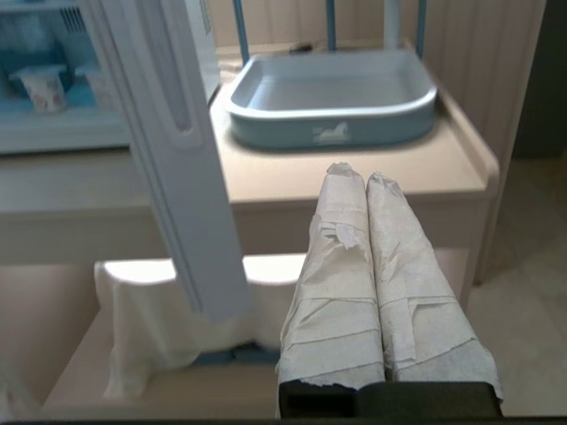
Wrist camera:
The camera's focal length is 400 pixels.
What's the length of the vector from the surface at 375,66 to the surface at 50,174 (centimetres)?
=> Roughly 62.7 centimetres.
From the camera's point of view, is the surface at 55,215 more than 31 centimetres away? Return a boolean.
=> True
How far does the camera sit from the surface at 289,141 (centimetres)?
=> Roughly 60.4 centimetres.
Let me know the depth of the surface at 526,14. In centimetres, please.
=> Roughly 94.8 centimetres.
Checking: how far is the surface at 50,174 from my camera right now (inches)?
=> Roughly 25.0 inches.
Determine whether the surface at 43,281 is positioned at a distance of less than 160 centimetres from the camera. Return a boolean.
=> True
